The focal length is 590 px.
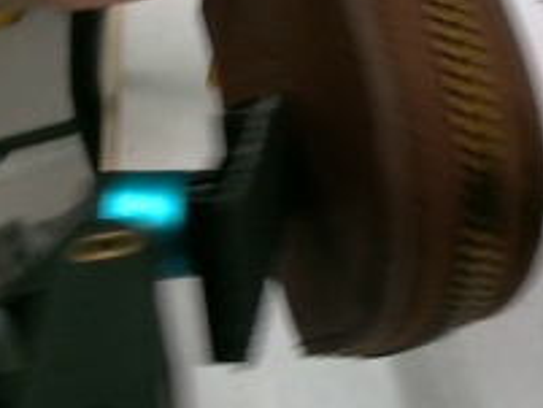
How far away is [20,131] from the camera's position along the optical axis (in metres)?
1.750

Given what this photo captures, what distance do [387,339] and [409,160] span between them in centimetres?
3.8

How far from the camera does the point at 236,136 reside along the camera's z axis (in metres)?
0.095

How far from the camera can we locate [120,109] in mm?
356

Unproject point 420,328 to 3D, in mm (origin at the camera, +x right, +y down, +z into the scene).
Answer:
(27, 23, 106)

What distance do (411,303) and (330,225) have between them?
20 mm

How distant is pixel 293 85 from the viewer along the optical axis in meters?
0.098

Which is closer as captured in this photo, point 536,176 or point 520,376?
point 536,176

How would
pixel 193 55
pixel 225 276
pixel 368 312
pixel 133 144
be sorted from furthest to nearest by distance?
pixel 193 55 → pixel 133 144 → pixel 368 312 → pixel 225 276

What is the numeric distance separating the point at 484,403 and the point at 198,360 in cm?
9.8

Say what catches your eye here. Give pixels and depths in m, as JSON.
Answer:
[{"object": "pouch", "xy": [390, 120], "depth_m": 0.088}]

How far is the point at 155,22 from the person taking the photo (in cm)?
43.1

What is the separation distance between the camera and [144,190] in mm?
92

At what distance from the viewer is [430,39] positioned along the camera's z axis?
86 mm

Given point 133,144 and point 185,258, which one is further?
point 133,144

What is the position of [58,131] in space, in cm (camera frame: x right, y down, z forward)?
(-56.7, -20.1, 169.2)

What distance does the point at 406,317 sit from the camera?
103 millimetres

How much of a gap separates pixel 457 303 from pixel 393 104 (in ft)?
0.127
